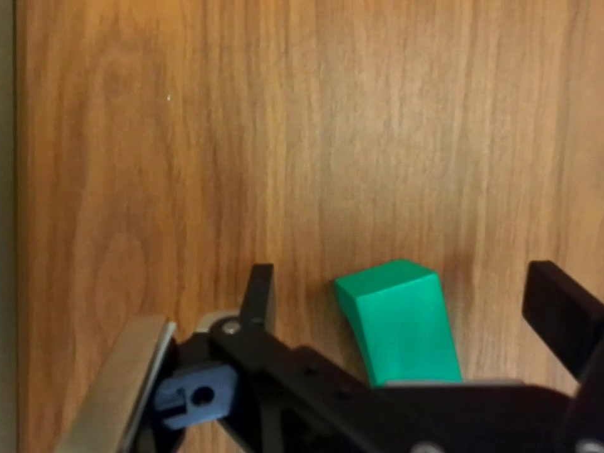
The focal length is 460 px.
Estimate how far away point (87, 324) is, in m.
0.165
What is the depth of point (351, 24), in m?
0.177
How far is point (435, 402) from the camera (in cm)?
9.1
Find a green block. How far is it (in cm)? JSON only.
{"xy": [389, 296], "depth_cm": 16.0}
